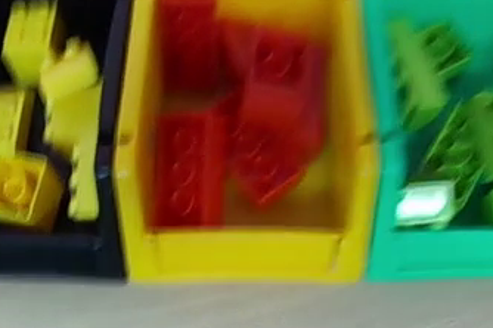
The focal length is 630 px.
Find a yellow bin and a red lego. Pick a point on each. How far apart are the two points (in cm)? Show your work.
Yellow bin: at (312, 235), depth ≈ 30.9 cm
Red lego: at (189, 36), depth ≈ 34.9 cm
Difference in the image plane ≈ 13.2 cm
Depth difference = 34.9 - 30.9 = 4.0 cm
Total distance = √(difference in the image plane² + depth difference²) = √(13.2² + 4.0²) = 13.8 cm
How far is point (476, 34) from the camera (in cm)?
39.4
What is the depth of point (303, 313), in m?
0.341
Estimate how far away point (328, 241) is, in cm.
30.9
